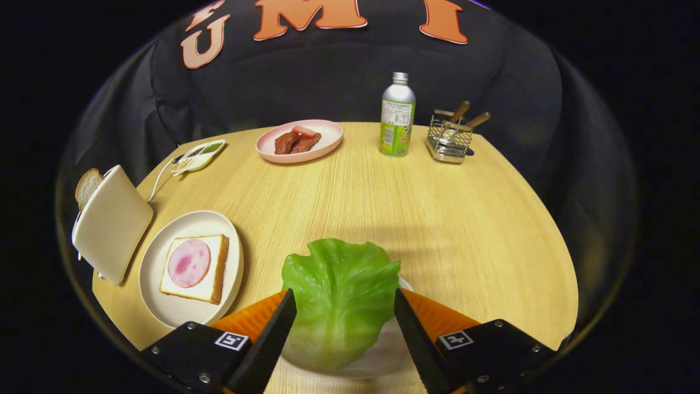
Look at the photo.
<question>Distance of the small divided dish seen at (199, 155) relative to the metal bottle seen at (397, 114)? Answer in a sentence.</question>
<answer>From the metal bottle seen at (397, 114) to the small divided dish seen at (199, 155) it is 50.6 centimeters.</answer>
<question>Distance between the white tray seen at (381, 359) and the round wooden table seen at (469, 230) please
Answer in a sentence.</question>
<answer>distance from the white tray seen at (381, 359) to the round wooden table seen at (469, 230) is roughly 20.9 centimeters</answer>
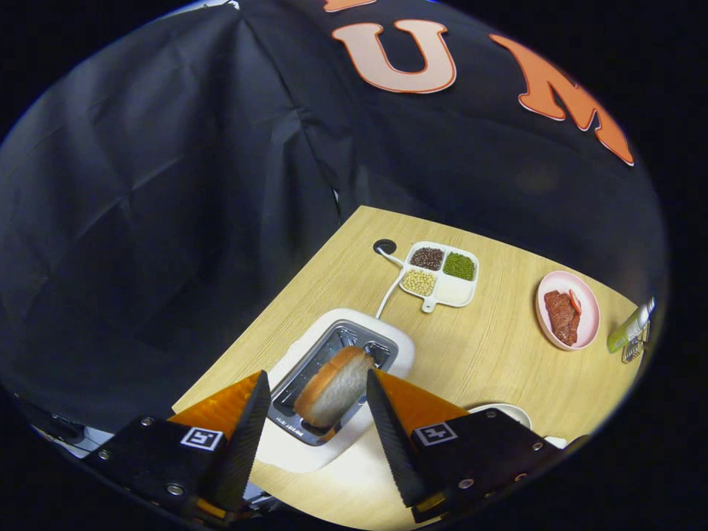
<question>Distance of the point at (198, 195) relative to the toaster seen at (397, 344)? Answer in a sentence.</question>
<answer>From the toaster seen at (397, 344) to the point at (198, 195) it is 69.1 centimeters.</answer>
<question>Distance between the desk seen at (487, 354) and the point at (400, 304) please
Answer in a sentence.</question>
<answer>distance from the desk seen at (487, 354) to the point at (400, 304) is roughly 19.6 centimeters</answer>
